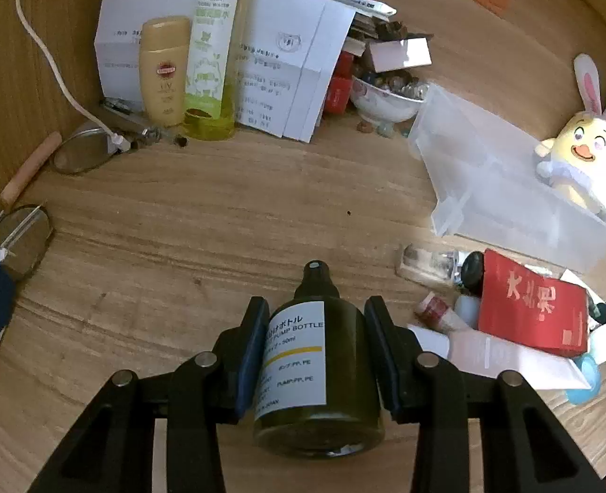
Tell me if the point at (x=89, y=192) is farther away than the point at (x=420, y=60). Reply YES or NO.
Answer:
NO.
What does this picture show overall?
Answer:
A black gripper is around a dark bottle on a wooden surface, with toiletries, papers, a clear plastic bin and other small items around it.
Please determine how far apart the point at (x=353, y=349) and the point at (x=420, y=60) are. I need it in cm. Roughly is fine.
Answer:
34 cm.
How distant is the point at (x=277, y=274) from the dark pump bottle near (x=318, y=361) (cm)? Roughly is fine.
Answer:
9 cm.
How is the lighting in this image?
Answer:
Fairly even and a little dim
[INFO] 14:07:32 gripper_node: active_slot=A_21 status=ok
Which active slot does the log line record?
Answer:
The log line records the active slot as A_21.
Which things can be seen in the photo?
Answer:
Bottles, papers, a bowl, a clear bin, a bunny-eared toy, a red packet, tubes and a cable
